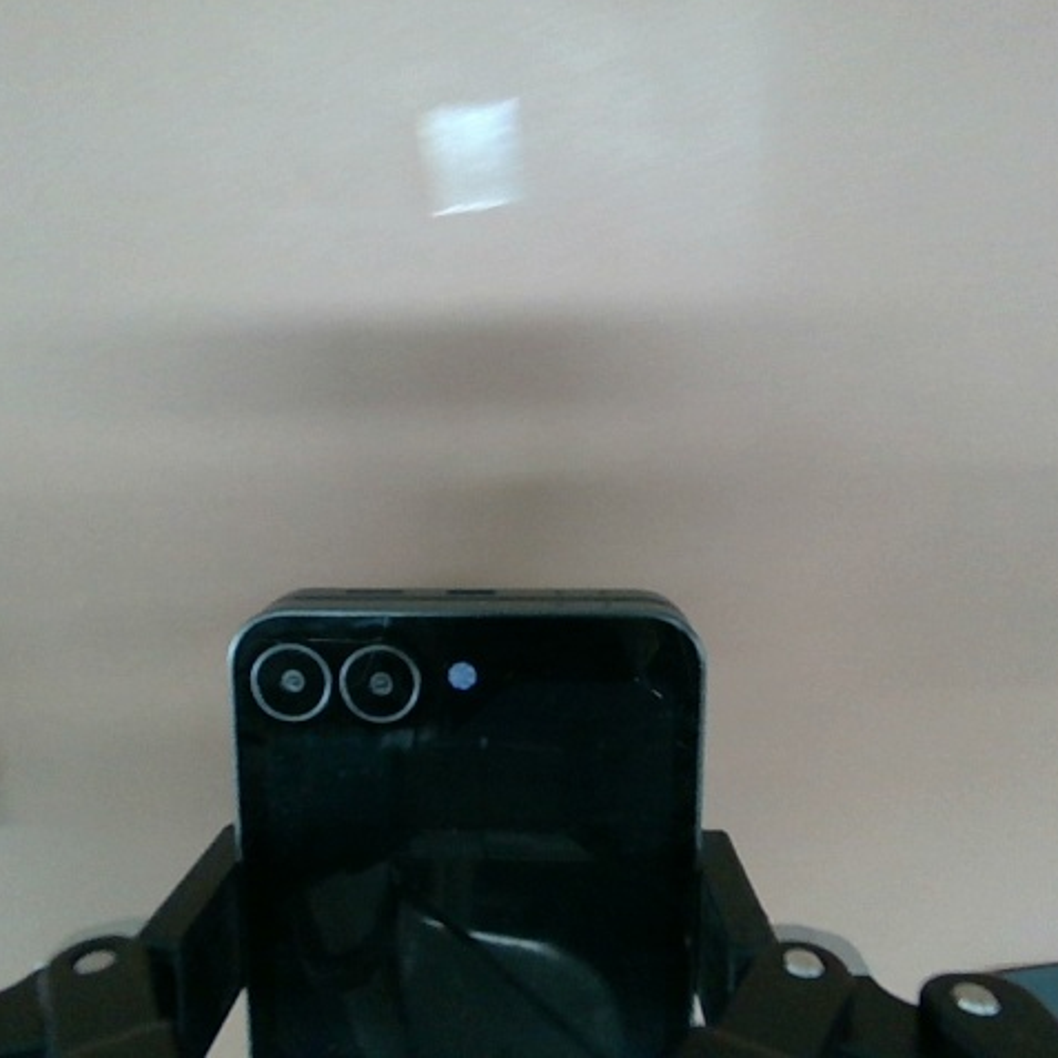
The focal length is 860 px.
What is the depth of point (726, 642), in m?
0.326
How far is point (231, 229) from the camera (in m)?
0.269
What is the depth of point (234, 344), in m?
0.281
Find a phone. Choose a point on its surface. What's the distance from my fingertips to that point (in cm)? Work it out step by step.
Where the fingertips would meet: at (476, 860), depth ≈ 16.4 cm
Phone: at (471, 759), depth ≈ 13.0 cm
Forward = object depth − fingertip depth = 13.0 − 16.4 = -3.4 cm
Right of the fingertips ≈ 0.1 cm
Down from the fingertips ≈ -2.8 cm
Straight-line distance = √(forward² + right² + down²) = √((-3.4)² + 0.1² + (-2.8)²) = 4.4 cm
